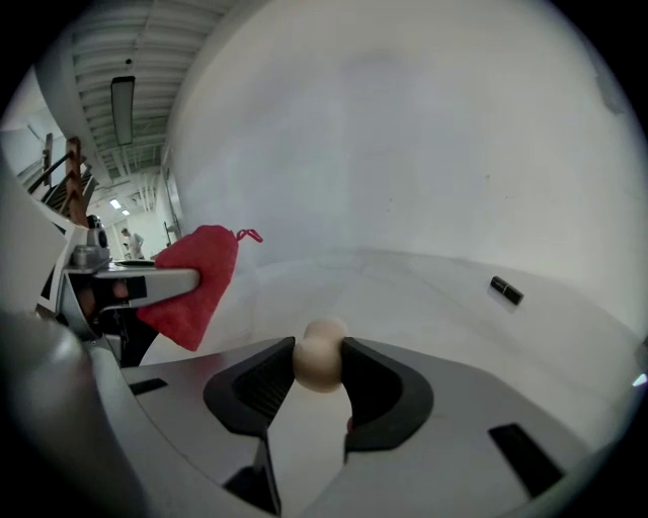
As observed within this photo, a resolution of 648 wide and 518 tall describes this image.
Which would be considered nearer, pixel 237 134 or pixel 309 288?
pixel 309 288

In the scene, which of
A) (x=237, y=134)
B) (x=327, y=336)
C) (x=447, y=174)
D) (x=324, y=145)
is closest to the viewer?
(x=327, y=336)

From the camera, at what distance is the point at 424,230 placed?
348 millimetres

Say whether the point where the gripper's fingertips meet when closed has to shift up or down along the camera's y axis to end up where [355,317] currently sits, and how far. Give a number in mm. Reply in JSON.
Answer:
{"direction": "down", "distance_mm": 36}

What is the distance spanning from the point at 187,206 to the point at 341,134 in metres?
1.722

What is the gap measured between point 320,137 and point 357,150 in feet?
0.414

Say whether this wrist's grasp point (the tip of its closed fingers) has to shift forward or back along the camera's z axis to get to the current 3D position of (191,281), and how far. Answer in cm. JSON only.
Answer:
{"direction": "forward", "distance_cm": 1.9}

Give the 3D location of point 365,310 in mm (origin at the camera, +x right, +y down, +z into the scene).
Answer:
(64, 81, 233)

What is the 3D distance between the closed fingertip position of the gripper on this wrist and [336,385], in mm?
44

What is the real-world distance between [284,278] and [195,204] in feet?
4.476

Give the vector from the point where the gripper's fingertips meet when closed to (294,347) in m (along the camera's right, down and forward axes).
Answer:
(-0.015, 0.010, -0.008)

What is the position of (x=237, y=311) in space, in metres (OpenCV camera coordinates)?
(-0.165, 0.098, 0.256)

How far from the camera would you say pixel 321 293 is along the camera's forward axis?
0.283 meters

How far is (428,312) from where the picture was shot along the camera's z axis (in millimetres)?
206

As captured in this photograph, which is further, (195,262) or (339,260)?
(339,260)

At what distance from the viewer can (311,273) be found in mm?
353

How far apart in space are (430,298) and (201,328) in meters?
0.333

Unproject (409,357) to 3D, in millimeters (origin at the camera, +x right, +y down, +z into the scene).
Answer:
(45, 52, 66)

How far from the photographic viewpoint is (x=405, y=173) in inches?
12.59

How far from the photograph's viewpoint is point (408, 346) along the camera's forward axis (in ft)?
0.541

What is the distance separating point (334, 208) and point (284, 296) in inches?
12.04

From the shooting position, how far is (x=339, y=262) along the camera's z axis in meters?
0.386

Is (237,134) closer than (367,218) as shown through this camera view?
No

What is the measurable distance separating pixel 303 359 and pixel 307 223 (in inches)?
19.00

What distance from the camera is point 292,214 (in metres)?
0.550

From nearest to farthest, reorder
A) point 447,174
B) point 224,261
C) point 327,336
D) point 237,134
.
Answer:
point 327,336, point 224,261, point 447,174, point 237,134

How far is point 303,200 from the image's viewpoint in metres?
0.503
